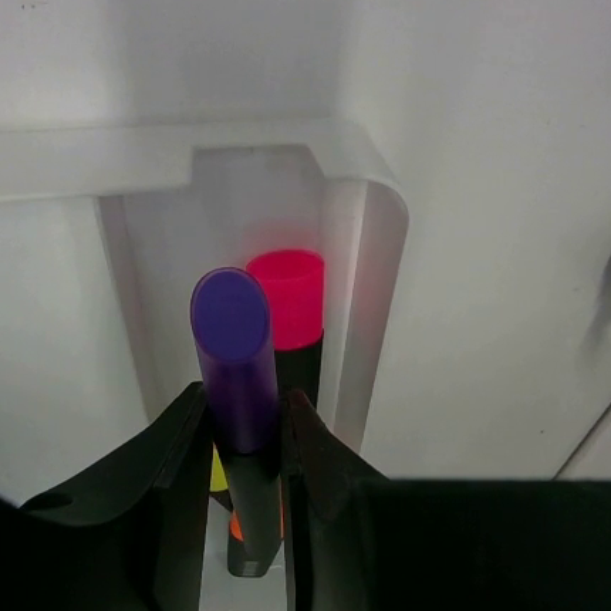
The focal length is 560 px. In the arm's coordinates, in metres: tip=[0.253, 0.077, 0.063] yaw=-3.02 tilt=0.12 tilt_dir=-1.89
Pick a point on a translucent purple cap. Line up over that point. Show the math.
Translucent purple cap: pixel (230, 314)
Going straight down, the gripper lands at: (244, 398)
Offset right in the picture ≈ -0.002 m
Offset up in the picture ≈ 0.044 m
Picture right, in the arm's axes = (cos(yaw), sin(yaw)) = (cos(-3.02), sin(-3.02)) = (-0.993, -0.121)
Picture up, in the arm's axes = (-sin(yaw), cos(yaw)) = (0.121, -0.993)
Move = offset right × picture right + offset up × picture up = -0.002 × (-0.993, -0.121) + 0.044 × (0.121, -0.993) = (0.007, -0.043) m
Target = tip + move = (0.253, 0.077) + (0.007, -0.043) = (0.260, 0.034) m
Length of the move = √(0.007² + (-0.043)²) = 0.044 m
Lined up already (within 0.02 m)? 0.044 ≥ 0.02, so no
